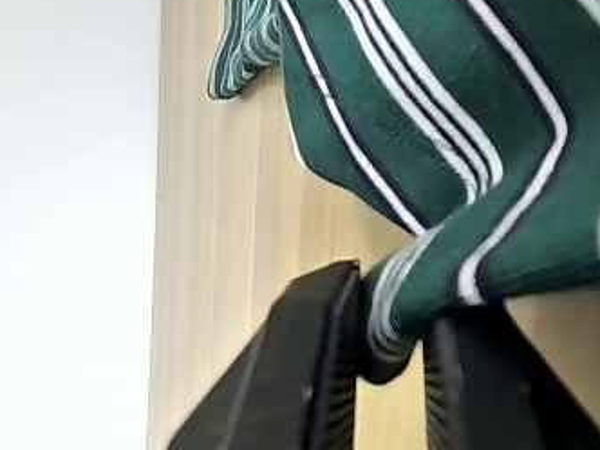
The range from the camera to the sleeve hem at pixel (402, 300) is 7.8 cm.
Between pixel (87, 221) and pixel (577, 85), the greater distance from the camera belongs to pixel (87, 221).
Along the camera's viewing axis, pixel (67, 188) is 63.8 cm out.
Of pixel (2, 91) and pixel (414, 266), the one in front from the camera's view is pixel (414, 266).
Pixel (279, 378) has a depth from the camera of 6.6 cm.
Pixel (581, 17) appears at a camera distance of 7.6 cm.
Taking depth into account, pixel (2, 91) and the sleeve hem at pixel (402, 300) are 64.0 cm apart.
